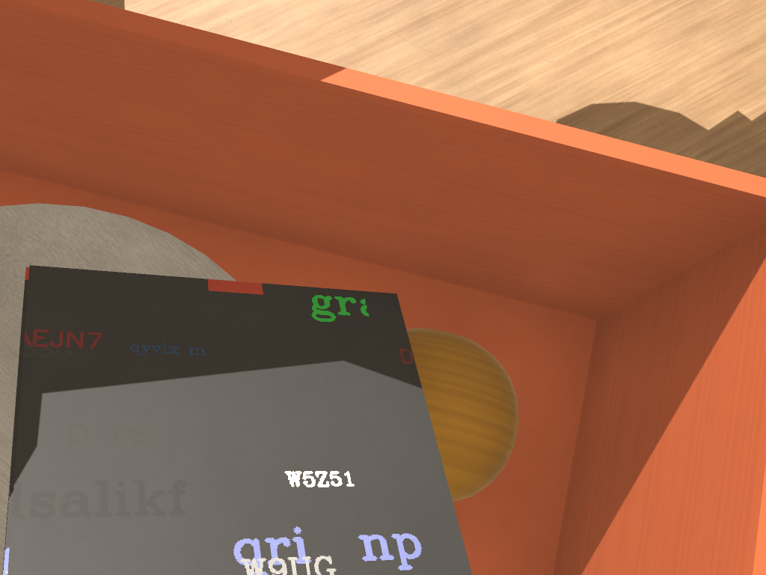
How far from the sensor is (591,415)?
389 mm

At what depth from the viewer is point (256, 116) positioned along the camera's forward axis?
0.920 ft

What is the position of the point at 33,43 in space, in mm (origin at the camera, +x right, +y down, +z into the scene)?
(-104, -72, 267)

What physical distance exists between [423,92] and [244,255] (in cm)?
17.6

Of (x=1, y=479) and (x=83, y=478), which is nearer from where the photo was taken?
(x=83, y=478)

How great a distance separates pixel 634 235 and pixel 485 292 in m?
0.117

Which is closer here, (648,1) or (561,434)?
(561,434)

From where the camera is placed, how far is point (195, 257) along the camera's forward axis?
1.146ft

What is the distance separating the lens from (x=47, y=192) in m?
0.402

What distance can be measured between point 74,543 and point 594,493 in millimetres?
210

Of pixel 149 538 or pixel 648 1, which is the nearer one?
pixel 149 538

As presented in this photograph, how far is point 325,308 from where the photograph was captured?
316mm

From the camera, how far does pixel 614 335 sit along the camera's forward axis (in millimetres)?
385

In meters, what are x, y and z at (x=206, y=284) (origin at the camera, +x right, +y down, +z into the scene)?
(-0.060, -0.001, 0.305)

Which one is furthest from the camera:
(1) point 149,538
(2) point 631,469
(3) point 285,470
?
(2) point 631,469

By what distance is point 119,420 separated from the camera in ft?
0.851

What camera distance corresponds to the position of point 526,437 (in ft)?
1.311

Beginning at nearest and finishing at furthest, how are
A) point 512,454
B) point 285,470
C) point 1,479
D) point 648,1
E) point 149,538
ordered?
point 149,538, point 285,470, point 1,479, point 512,454, point 648,1

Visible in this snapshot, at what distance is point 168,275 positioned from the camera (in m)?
0.345

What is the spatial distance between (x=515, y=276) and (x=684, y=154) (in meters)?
0.128

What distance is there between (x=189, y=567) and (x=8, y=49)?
0.164 meters

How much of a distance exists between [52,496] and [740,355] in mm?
198

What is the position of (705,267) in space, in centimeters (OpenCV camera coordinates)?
(11.0, -0.7, 30.6)
